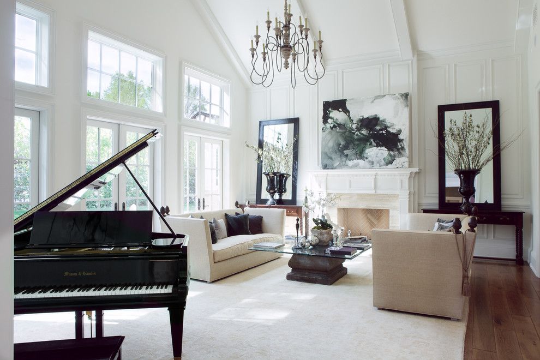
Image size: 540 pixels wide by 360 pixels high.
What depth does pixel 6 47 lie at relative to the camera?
3.06ft

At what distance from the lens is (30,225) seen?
2.67 m

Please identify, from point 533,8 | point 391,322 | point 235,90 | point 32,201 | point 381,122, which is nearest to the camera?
point 391,322

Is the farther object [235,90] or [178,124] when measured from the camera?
[235,90]

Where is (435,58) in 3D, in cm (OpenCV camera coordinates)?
(285, -209, 661)

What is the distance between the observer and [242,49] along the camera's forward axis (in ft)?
25.1

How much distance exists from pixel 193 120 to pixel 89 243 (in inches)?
178

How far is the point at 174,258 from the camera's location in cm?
239

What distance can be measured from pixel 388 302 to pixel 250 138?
5.38 metres

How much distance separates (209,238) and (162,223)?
3.98 feet

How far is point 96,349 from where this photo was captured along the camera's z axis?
188 cm

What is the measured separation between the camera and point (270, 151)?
7848mm

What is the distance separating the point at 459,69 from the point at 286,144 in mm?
3337

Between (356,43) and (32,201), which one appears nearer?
(32,201)

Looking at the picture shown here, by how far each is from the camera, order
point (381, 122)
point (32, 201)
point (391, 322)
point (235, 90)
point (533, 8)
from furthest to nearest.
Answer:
point (235, 90)
point (381, 122)
point (533, 8)
point (32, 201)
point (391, 322)

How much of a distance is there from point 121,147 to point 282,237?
109 inches

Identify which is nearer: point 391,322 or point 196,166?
point 391,322

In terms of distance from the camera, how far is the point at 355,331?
309cm

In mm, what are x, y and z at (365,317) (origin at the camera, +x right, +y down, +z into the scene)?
(844, 1222, 3406)

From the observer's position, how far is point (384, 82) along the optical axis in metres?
6.93

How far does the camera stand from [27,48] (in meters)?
4.42

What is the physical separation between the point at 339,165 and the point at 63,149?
4516 millimetres

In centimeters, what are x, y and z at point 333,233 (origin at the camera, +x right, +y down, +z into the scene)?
(81, 68, 488)
